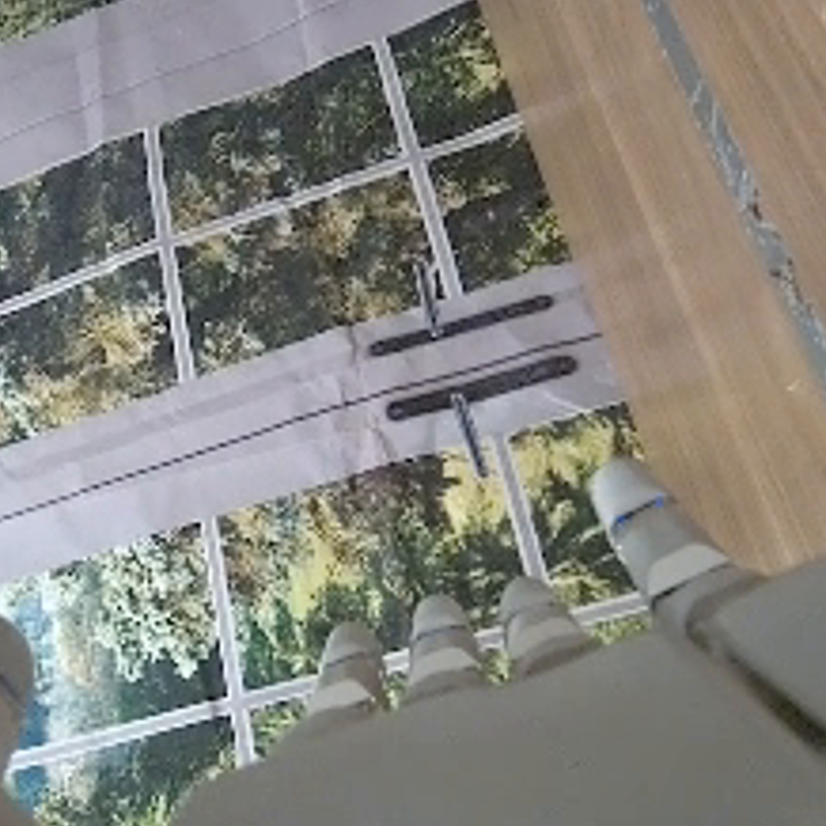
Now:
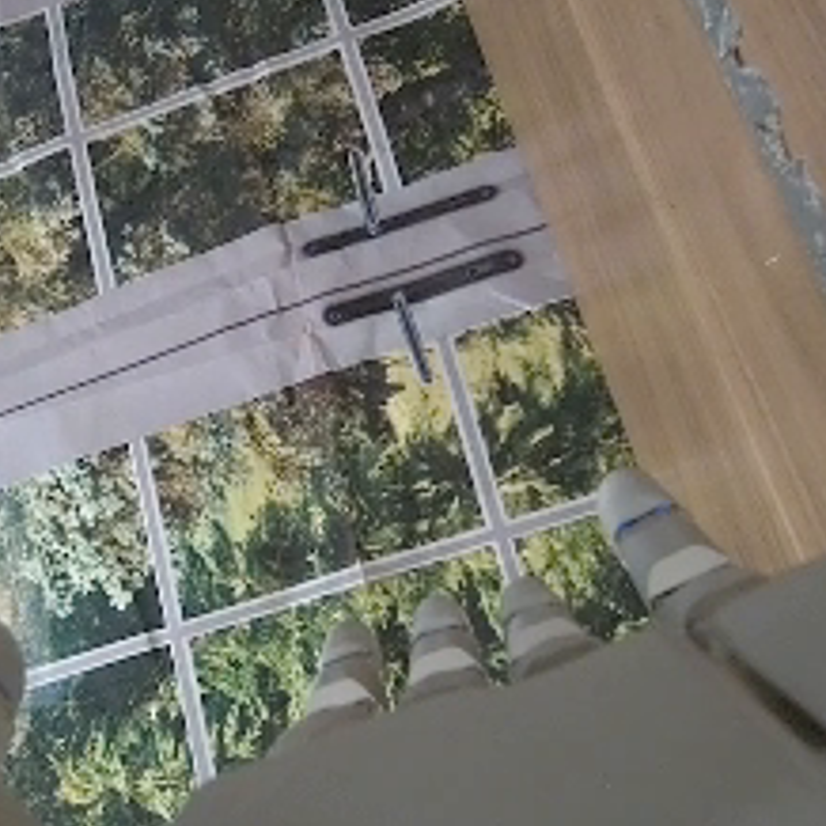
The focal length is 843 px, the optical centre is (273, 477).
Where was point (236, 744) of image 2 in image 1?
hidden
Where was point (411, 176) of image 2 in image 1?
[471, 285]
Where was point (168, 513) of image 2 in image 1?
[234, 589]
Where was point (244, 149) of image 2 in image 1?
[317, 257]
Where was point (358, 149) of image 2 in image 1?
[422, 259]
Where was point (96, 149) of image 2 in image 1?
[183, 253]
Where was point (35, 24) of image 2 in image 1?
[134, 142]
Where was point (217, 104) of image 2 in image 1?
[295, 215]
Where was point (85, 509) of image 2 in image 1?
[158, 581]
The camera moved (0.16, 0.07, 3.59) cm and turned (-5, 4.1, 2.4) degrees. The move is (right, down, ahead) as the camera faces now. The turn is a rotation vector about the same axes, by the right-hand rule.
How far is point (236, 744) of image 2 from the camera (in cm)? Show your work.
Same point in image 1: hidden, so can't triangulate
Depth by eye: about 47.6 cm
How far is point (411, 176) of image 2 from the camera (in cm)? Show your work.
Same point in image 1: (471, 285)
Lens distortion: small, but non-square pixels can throw off triangulation
Depth by eye: about 53.2 cm
